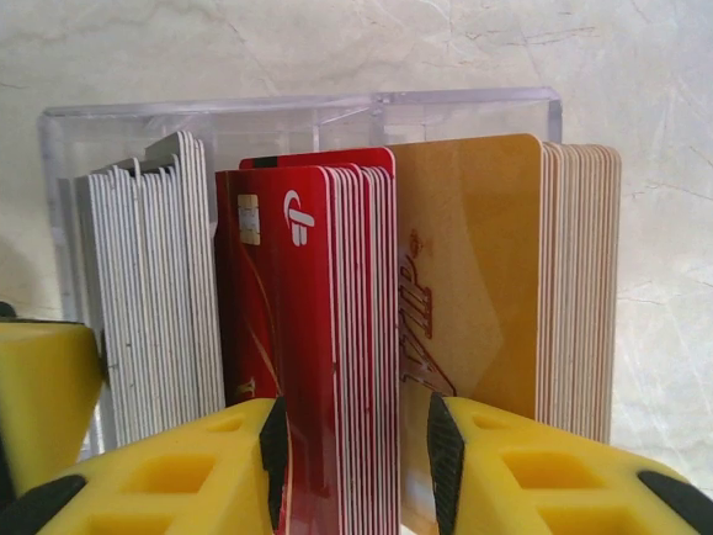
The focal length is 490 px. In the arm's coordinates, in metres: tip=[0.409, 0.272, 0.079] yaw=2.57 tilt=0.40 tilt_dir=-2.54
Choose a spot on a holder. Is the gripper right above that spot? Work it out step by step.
Holder: pixel (307, 116)
Where the gripper would land: (357, 423)
Gap right in the picture ≈ -0.004 m
Gap up in the picture ≈ 0.067 m
Picture right, in the arm's axes = (cos(yaw), sin(yaw)) = (cos(2.57), sin(2.57)) = (-0.841, 0.541)
Picture up, in the arm's axes = (-sin(yaw), cos(yaw)) = (-0.541, -0.841)
Move = gap right × picture right + gap up × picture up = -0.004 × (-0.841, 0.541) + 0.067 × (-0.541, -0.841) = (-0.033, -0.059) m
New position = tip + move = (0.409, 0.272) + (-0.033, -0.059) = (0.376, 0.213) m
Length of the move = √((-0.033)² + (-0.059)²) = 0.068 m
Lined up (within 0.02 m)? 0.068 ≥ 0.02, so no
